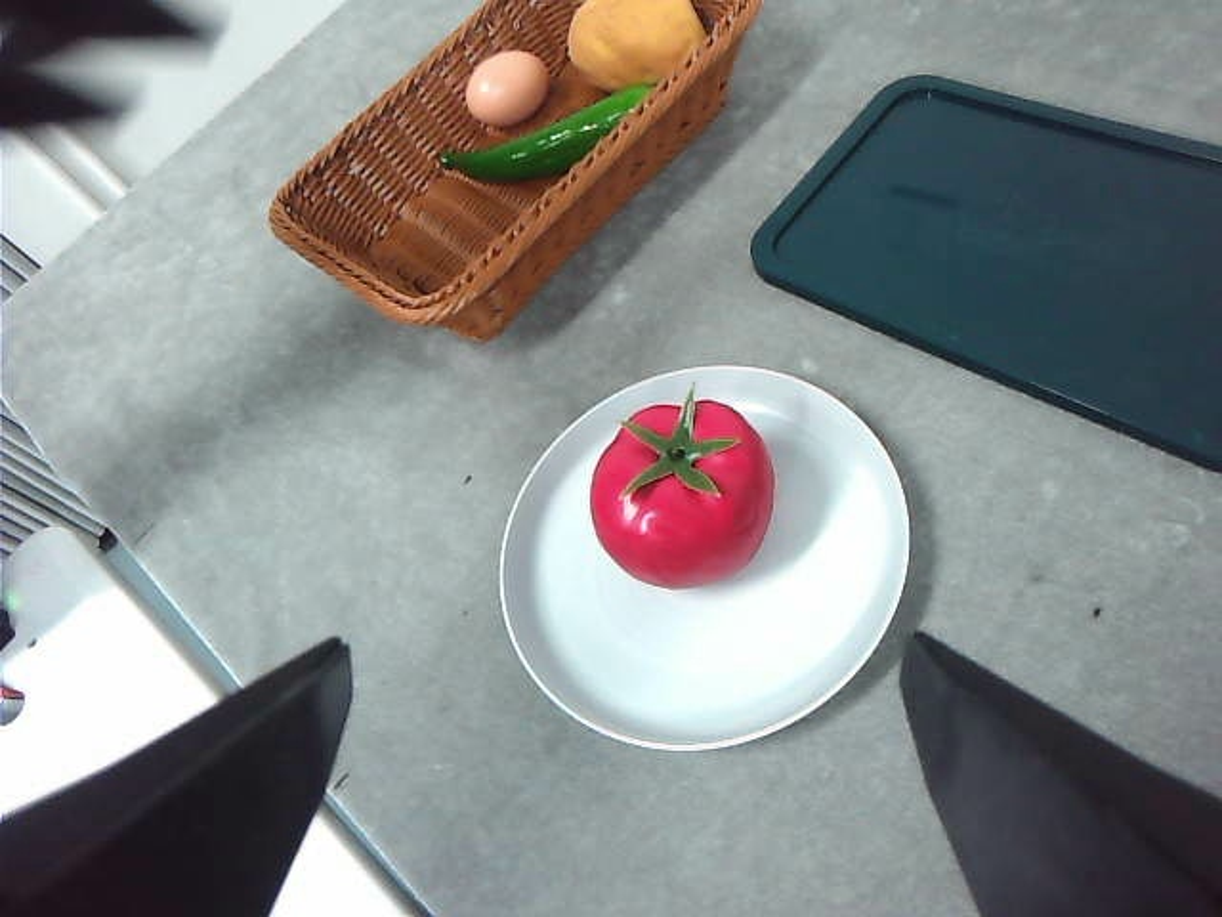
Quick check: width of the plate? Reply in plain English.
Somewhere near 0.184 metres.
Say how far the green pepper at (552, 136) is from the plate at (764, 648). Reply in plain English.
Approximately 0.338 metres.
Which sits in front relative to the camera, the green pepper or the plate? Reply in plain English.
The plate is nearer the lens.
